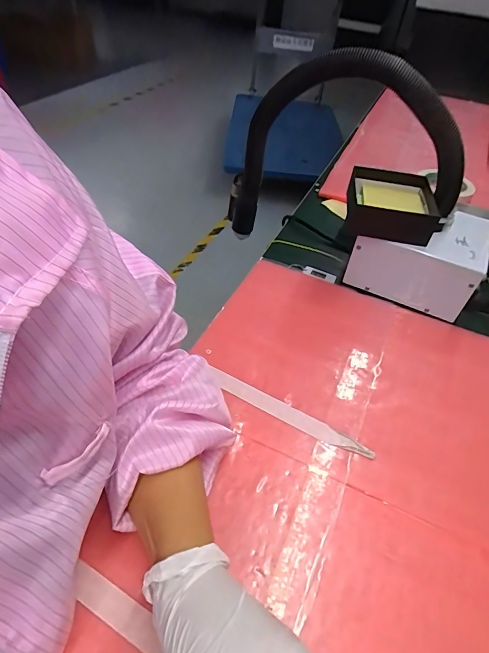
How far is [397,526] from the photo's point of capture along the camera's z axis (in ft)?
1.057

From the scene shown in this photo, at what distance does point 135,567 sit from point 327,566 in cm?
14.6

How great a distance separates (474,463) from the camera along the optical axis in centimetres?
37.2

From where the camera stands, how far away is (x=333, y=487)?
1.116 ft

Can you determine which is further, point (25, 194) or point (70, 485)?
point (70, 485)

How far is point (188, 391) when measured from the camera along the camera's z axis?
1.027 feet

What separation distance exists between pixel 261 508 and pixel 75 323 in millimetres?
228

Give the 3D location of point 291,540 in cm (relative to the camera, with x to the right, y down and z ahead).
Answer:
(3.8, 17.2, 30.8)

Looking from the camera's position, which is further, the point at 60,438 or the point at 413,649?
the point at 413,649

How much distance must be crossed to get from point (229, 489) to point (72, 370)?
0.200 m

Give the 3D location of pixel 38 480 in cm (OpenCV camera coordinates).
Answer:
(-11.3, 8.4, 20.9)

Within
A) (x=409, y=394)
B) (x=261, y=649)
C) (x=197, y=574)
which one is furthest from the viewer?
(x=409, y=394)

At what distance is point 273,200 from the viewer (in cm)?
214.0

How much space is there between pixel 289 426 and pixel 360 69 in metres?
0.374

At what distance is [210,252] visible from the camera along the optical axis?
2004 mm

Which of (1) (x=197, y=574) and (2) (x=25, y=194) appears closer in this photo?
(2) (x=25, y=194)

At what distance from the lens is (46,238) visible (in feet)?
0.528

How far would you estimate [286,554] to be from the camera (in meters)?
0.301

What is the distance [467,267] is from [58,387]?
1.465ft

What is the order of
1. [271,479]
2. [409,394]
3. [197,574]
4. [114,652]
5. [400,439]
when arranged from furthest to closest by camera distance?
[409,394] → [400,439] → [271,479] → [114,652] → [197,574]

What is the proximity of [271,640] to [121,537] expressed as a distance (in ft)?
0.455

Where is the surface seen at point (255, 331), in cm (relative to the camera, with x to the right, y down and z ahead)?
(1.4, 0.7, 47.2)

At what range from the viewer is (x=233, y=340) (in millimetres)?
460
